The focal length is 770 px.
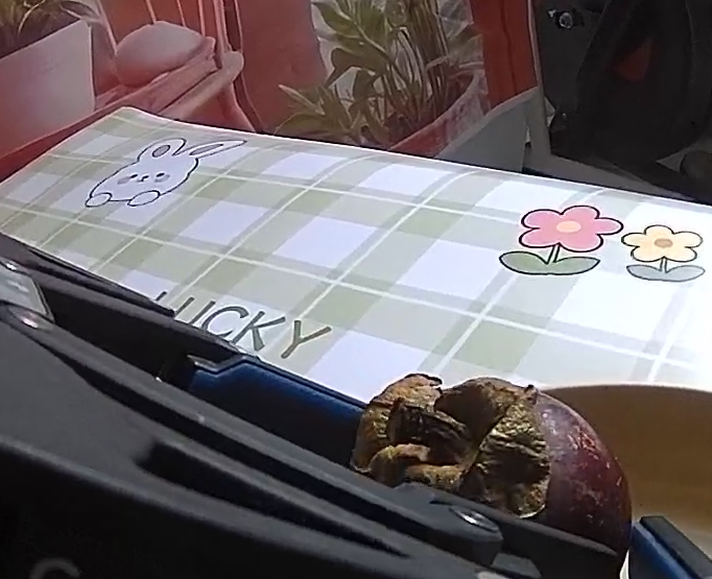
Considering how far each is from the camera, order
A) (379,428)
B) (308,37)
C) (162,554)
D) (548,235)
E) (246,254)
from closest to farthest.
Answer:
(162,554) → (379,428) → (548,235) → (246,254) → (308,37)

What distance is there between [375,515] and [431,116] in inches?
35.67

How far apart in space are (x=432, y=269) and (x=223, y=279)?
8.8cm

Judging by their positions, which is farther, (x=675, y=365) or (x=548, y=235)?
(x=548, y=235)

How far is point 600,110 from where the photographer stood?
110.4cm

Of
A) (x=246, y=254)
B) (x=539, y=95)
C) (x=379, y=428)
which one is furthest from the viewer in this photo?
(x=539, y=95)

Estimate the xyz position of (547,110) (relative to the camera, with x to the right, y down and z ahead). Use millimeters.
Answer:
(289, -280, 1158)

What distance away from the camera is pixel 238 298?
304 mm

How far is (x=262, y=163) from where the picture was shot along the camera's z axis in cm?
40.6

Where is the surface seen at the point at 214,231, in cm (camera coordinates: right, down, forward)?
(-6.5, -2.7, 35.5)

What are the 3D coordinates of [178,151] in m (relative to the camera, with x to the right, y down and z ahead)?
(-0.108, -0.083, 0.457)

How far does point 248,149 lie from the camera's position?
432 millimetres

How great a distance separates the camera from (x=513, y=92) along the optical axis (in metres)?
1.064

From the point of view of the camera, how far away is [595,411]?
179mm

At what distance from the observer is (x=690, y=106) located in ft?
3.153

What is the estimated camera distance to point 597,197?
308 mm

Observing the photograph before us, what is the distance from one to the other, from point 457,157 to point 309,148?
61.3cm

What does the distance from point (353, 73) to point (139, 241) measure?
21.04 inches

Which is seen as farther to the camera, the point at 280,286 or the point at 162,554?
the point at 280,286

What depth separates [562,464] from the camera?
0.117 meters

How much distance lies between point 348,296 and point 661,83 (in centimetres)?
85.8

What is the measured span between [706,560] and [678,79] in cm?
98.5

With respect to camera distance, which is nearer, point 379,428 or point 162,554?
point 162,554
